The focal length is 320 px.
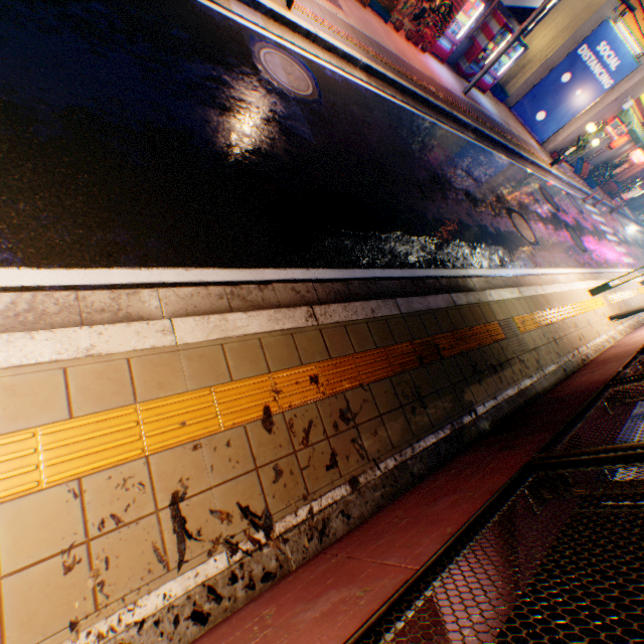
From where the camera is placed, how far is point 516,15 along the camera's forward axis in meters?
12.7

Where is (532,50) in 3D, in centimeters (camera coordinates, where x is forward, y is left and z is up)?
(1584, -1037, 1334)

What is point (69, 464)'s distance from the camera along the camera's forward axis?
183 centimetres

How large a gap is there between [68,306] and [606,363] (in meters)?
7.87

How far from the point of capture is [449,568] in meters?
1.49

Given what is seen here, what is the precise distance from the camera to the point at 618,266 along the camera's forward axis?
16.4m

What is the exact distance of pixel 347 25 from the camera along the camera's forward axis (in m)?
8.25

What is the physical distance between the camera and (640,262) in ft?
72.8

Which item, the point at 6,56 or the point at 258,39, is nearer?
the point at 6,56

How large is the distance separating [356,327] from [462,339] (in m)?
2.01

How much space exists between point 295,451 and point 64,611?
1.51 metres

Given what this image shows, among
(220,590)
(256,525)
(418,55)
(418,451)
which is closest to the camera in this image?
(220,590)

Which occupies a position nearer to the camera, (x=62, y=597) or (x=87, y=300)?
(x=62, y=597)

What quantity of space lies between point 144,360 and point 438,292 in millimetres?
4472

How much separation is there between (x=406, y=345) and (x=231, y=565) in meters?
2.78

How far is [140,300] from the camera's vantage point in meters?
2.64

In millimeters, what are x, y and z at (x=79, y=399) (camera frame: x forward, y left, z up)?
(1985, 1492, -481)

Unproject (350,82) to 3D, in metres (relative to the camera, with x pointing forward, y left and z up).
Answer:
(7.27, -0.65, 5.42)

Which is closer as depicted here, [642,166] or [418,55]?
[418,55]

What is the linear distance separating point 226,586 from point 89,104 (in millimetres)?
4340

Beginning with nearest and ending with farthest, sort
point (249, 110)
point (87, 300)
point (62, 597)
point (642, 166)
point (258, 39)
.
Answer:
1. point (62, 597)
2. point (87, 300)
3. point (249, 110)
4. point (258, 39)
5. point (642, 166)

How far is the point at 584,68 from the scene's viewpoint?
49.7 ft

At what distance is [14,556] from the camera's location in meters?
1.58
